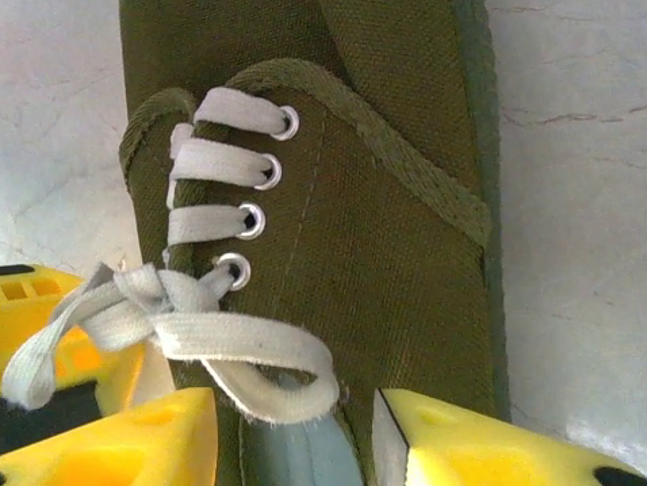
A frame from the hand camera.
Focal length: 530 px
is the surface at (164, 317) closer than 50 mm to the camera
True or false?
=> False
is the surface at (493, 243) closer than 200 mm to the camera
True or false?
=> True
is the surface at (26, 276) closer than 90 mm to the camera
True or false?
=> False
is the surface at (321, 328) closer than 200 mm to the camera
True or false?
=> True
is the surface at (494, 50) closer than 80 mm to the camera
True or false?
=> False
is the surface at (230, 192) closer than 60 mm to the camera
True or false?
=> False
